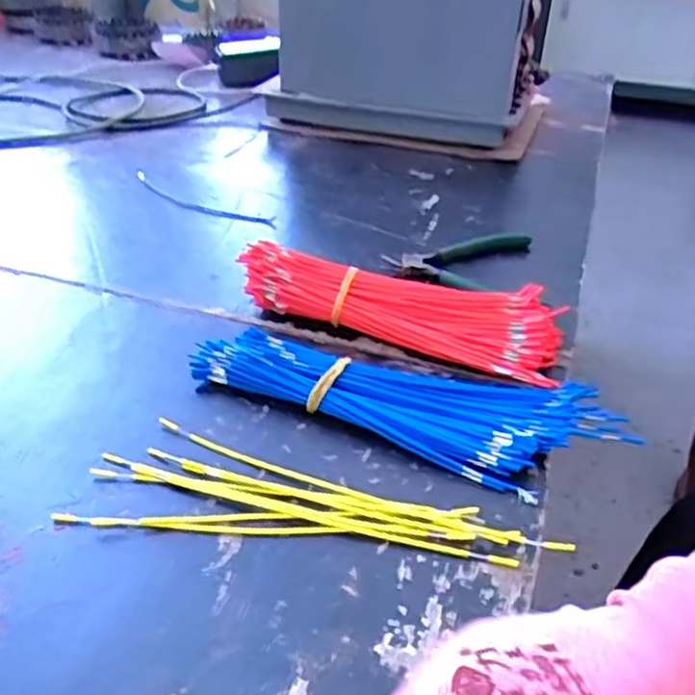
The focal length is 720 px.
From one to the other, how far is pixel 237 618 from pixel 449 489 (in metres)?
0.14

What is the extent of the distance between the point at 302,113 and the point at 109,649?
755 mm

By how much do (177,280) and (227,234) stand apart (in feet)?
0.28

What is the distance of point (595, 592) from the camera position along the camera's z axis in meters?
1.03

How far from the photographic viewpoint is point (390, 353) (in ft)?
1.78

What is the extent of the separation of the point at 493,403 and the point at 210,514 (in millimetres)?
196

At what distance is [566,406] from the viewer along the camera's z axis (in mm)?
480

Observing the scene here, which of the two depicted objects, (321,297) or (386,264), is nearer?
(321,297)

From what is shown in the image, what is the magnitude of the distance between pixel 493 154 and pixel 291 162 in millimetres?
248

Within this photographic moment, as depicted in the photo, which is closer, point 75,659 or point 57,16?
point 75,659

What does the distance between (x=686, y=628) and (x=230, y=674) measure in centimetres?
20.3

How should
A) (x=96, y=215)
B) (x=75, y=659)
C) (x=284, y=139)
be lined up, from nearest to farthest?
(x=75, y=659) < (x=96, y=215) < (x=284, y=139)

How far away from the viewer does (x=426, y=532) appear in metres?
0.40

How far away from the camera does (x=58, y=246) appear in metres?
0.66

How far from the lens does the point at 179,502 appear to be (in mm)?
416

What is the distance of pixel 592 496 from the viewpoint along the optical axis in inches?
45.77

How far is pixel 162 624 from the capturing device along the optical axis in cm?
35.8

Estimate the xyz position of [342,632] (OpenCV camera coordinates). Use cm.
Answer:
(-0.3, 14.0, 35.1)

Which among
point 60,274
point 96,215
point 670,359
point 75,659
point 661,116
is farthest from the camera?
point 661,116

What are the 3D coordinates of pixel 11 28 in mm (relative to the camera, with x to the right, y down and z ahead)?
(-628, -596, 1340)

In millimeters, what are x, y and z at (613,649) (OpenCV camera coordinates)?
(86, 98, 232)

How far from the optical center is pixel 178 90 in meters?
1.06

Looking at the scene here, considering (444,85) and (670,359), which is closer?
(444,85)
